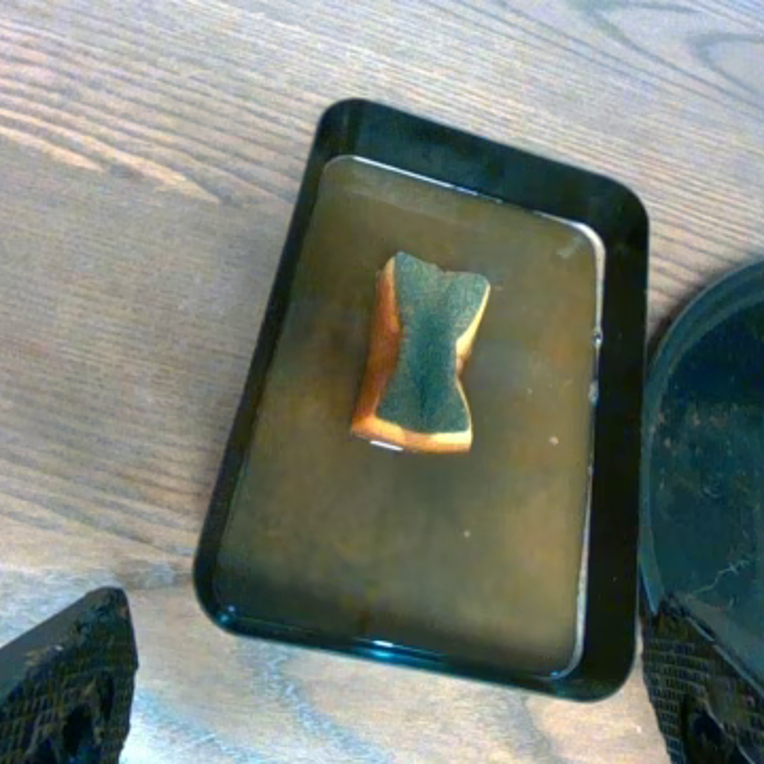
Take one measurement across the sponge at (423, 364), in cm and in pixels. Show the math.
True span ≈ 9.1 cm
Edges: (409, 448), (440, 270)
Apparent span = sqrt((440 - 409)^2 + (448 - 270)^2) = 181 px
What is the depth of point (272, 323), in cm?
34.0
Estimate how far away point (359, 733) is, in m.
0.29
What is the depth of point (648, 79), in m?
0.48
